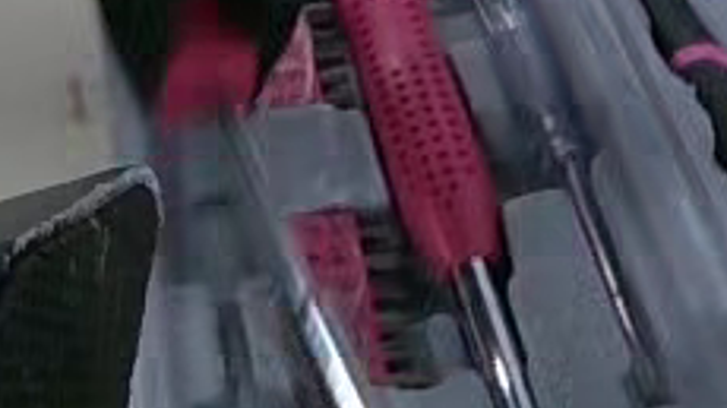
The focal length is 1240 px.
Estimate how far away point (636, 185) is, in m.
0.277
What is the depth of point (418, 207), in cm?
27.8
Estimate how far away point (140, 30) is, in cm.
23.3
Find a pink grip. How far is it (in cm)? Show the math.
Position in the image: (425, 134)
Endpoints: (374, 123), (458, 95)
Size in pixels = sqrt((458 - 374)^2 + (123 - 95)^2) = 89 px
Real size ≈ 2.1 cm
Distance = focal length * real size / size in pixels = 1240 * 2.1 / 89 = 29.3 cm
